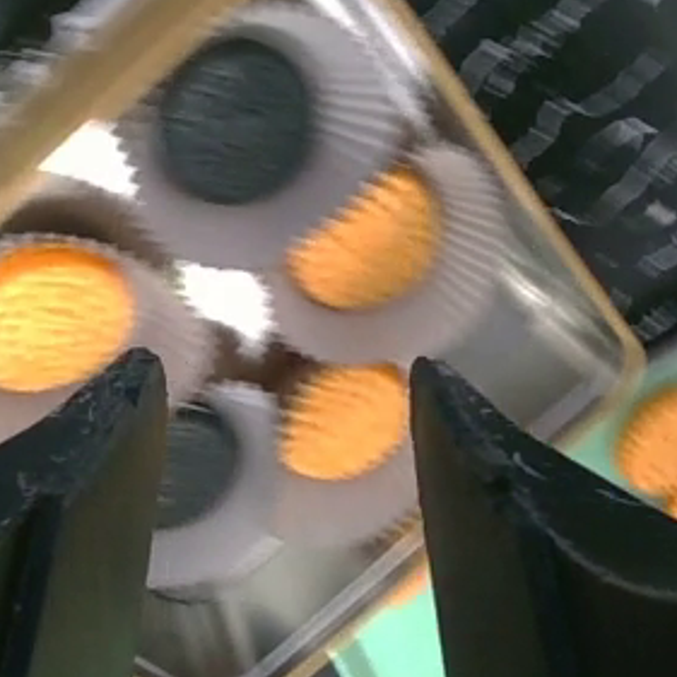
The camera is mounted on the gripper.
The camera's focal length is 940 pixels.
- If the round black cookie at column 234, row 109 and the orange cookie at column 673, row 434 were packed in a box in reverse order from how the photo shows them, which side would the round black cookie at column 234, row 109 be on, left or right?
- right
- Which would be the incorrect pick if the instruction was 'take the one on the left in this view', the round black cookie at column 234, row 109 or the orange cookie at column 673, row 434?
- the orange cookie
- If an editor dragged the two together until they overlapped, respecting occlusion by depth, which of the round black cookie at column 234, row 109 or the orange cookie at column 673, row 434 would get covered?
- the orange cookie
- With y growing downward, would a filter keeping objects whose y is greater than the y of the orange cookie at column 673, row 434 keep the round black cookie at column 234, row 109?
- no
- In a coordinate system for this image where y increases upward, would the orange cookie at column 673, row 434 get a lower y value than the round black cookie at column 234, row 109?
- yes
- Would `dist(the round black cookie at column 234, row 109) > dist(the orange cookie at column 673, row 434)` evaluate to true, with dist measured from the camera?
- no
